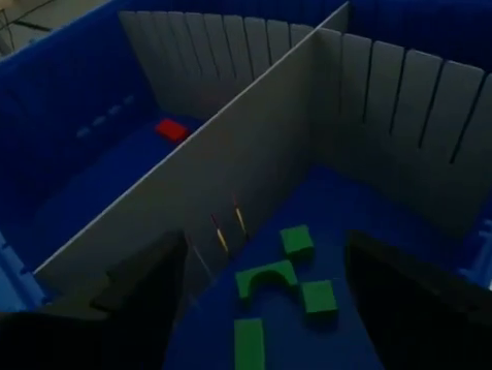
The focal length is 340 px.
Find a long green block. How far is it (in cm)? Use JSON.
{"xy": [273, 273], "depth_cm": 35.2}
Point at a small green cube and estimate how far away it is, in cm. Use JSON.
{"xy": [320, 302], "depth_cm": 32.1}
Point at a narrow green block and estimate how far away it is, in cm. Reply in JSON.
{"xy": [249, 329], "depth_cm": 32.5}
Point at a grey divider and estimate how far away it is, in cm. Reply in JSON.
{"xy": [241, 158], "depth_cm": 32.5}
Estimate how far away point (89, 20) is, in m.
0.476
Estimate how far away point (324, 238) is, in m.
0.395
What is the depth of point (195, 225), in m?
0.311
